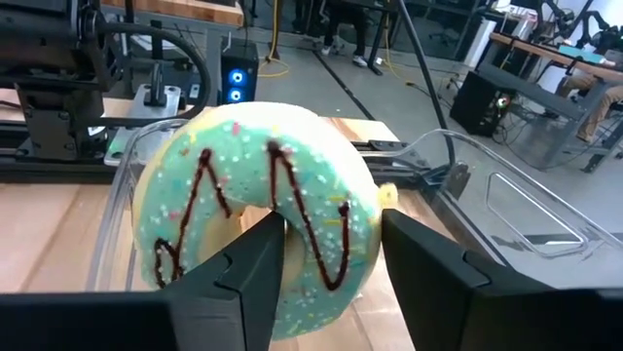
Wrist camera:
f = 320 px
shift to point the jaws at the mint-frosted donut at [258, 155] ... 2.6 centimeters left, 2.8 centimeters up
